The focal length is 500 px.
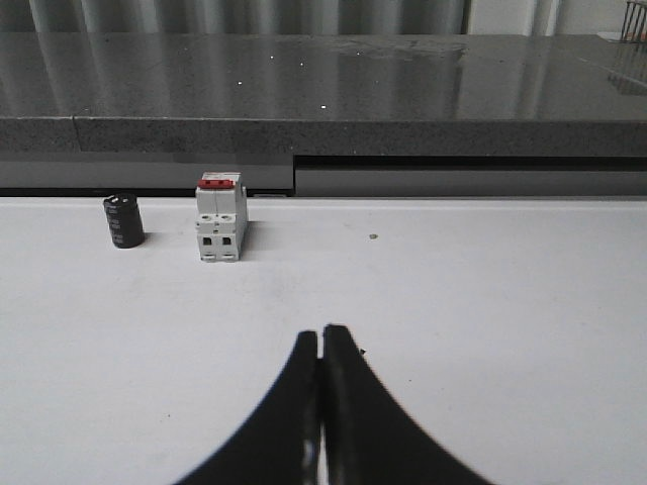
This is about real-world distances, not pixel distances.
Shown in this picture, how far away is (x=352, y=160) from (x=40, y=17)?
817mm

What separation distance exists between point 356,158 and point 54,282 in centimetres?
34.2

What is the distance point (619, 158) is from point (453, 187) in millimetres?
188

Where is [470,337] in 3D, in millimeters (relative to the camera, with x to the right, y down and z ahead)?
(113, 81, 377)

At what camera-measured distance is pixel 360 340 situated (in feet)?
1.23

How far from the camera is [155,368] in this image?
13.80 inches

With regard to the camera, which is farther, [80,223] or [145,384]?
[80,223]

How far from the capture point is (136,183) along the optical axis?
0.58m

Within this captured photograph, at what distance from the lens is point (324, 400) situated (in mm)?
91

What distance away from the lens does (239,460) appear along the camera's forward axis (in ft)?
0.21

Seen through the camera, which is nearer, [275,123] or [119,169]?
[275,123]

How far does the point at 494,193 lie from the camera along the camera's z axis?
593mm

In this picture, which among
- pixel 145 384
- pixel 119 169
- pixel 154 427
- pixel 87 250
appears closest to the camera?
pixel 154 427

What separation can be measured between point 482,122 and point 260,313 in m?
0.31

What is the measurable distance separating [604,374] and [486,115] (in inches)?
11.78

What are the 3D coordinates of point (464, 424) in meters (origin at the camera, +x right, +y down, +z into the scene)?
(0.089, 0.119, 0.308)

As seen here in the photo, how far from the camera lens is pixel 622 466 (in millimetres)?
283

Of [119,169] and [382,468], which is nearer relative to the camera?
[382,468]

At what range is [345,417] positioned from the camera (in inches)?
3.03

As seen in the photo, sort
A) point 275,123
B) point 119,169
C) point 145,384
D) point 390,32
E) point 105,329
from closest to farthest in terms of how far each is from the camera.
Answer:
point 145,384
point 105,329
point 275,123
point 119,169
point 390,32

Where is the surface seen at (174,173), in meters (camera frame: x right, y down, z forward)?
(-0.167, -0.066, 0.572)

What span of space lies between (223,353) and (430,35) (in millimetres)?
871

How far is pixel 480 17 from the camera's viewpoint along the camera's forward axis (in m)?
1.03
